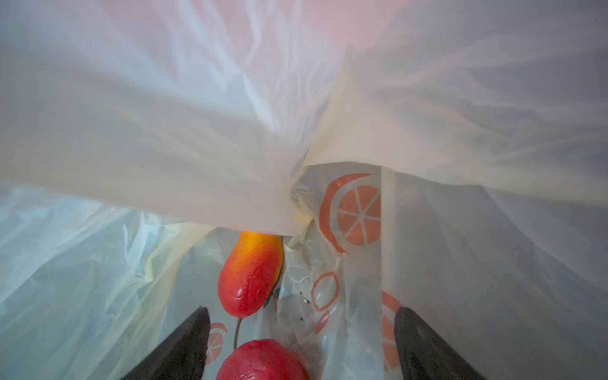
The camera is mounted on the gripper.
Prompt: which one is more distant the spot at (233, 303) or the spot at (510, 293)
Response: The spot at (233, 303)

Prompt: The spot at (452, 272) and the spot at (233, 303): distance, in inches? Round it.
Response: 6 inches

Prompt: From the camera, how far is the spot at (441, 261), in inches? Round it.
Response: 5 inches

